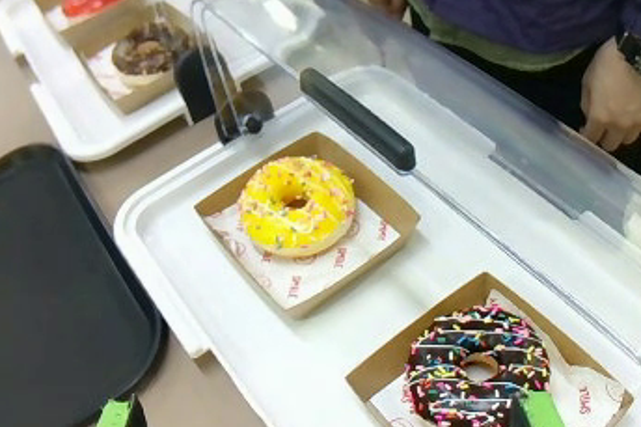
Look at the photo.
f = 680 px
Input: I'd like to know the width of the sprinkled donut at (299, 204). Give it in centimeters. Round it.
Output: around 9 cm
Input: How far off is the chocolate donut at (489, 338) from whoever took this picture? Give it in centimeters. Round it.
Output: around 43 cm
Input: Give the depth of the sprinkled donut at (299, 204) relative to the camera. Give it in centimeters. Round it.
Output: around 55 cm
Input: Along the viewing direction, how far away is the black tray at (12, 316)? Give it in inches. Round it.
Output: around 21 in
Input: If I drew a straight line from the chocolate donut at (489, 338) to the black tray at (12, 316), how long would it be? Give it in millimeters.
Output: around 409 mm
